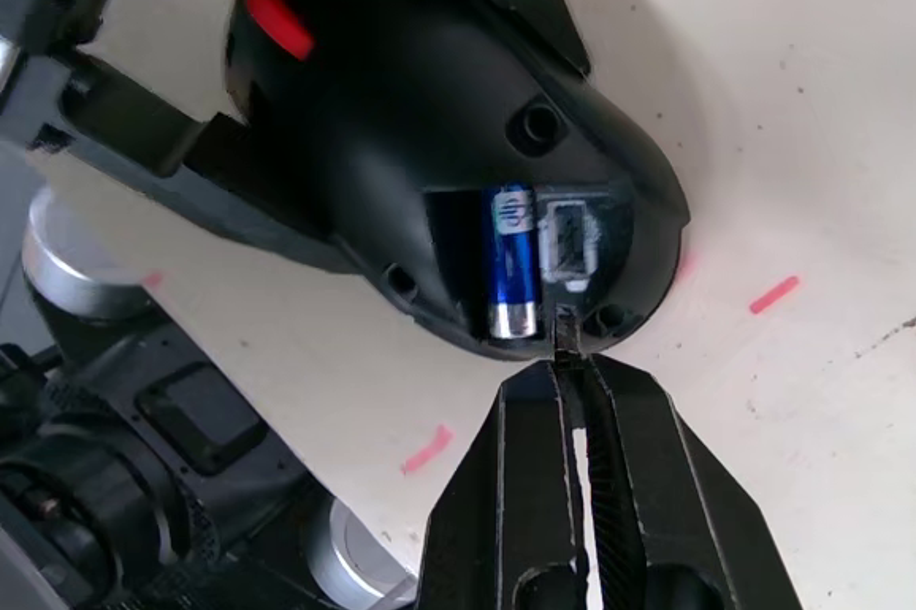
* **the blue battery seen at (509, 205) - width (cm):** 1.1
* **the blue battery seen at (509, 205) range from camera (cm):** 12.1
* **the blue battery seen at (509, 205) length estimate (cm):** 3.3
